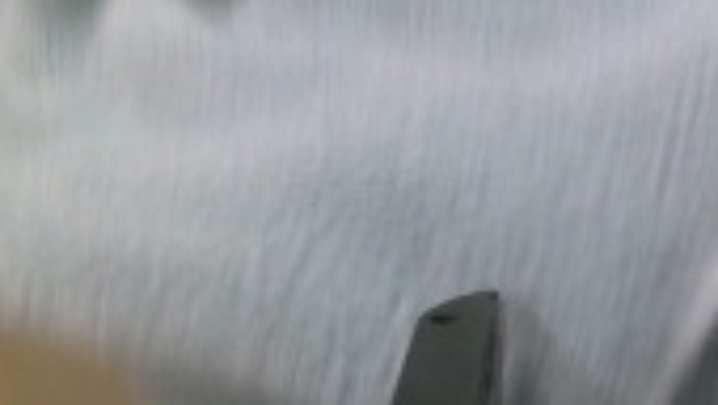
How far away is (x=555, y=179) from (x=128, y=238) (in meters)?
0.07

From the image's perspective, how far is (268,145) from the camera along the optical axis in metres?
0.17

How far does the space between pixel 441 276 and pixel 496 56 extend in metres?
0.05

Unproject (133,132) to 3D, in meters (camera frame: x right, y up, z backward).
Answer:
(-0.040, 0.012, -0.183)

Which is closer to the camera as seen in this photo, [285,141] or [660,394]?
[660,394]

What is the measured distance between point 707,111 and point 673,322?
0.04 m

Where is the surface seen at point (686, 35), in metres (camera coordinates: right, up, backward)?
(0.060, 0.031, -0.164)

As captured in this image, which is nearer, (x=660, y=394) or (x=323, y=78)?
(x=660, y=394)

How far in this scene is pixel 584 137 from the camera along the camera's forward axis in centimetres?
15.5

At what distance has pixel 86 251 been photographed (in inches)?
6.67

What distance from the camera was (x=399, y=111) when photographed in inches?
6.73

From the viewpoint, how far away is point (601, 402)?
0.13 meters

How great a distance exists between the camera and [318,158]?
6.67 inches

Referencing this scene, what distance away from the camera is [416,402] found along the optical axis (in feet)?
0.27

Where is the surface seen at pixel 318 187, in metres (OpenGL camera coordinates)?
(-0.006, 0.002, -0.167)

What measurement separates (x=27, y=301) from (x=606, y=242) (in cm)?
10.2

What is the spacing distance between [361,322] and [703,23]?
8.4 cm

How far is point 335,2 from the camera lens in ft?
0.61

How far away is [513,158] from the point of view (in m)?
0.16

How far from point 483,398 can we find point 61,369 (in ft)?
0.51
